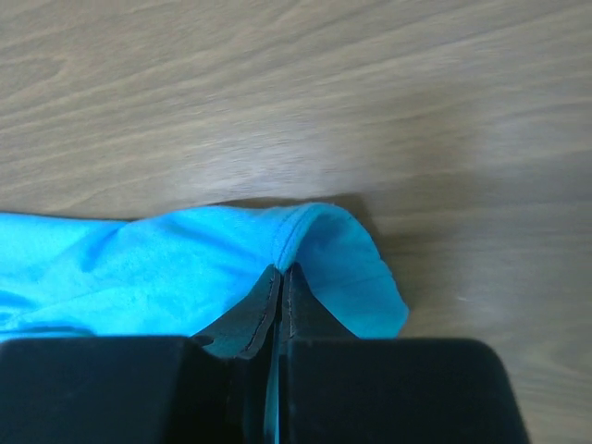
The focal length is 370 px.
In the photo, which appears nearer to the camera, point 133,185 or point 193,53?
point 193,53

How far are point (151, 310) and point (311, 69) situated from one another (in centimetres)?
15.1

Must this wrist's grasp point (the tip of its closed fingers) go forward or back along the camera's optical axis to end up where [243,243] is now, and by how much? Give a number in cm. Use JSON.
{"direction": "forward", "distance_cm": 2.4}

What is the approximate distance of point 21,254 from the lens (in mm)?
234

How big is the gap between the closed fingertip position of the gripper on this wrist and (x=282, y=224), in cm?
2.3

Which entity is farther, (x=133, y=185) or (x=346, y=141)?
(x=133, y=185)

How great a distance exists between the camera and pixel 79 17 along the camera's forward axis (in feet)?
0.628

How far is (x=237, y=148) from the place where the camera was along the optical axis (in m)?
0.174

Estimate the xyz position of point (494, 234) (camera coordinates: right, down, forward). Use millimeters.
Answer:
(78, 4, 143)

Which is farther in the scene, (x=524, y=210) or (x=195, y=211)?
(x=195, y=211)

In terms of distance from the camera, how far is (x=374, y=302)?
160mm

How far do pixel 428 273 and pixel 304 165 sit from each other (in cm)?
7.1

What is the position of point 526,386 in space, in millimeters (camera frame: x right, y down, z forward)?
(95, 67, 149)

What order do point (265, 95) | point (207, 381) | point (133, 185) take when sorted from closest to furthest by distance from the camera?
point (207, 381) < point (265, 95) < point (133, 185)

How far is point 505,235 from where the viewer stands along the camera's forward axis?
14.2 centimetres

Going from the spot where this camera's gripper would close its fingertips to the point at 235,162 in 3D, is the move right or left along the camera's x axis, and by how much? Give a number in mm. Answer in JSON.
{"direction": "left", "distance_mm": 25}

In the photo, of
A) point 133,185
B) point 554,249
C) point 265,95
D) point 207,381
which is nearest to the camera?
point 207,381

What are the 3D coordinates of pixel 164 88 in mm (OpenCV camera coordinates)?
(-67, -68, 182)

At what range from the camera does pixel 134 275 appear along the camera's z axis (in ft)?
0.656

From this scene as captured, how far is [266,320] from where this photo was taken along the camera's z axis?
8.8cm

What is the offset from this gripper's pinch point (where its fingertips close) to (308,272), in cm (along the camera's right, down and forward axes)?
(1.0, 0.2, 1.1)

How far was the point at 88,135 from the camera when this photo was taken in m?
0.204

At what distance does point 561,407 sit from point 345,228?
0.113 meters

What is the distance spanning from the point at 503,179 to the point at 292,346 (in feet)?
0.441

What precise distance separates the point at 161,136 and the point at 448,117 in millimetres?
137

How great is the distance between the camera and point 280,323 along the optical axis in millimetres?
88

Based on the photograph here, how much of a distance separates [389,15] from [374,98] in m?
0.031
